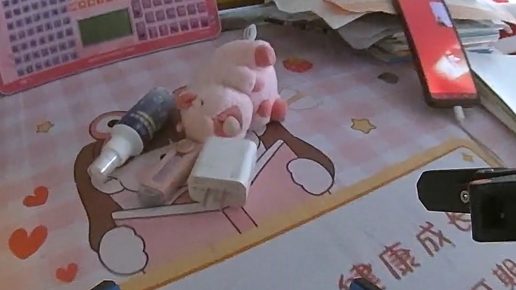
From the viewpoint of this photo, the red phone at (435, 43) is 40 cm away.
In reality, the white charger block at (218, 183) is 4 cm wide.
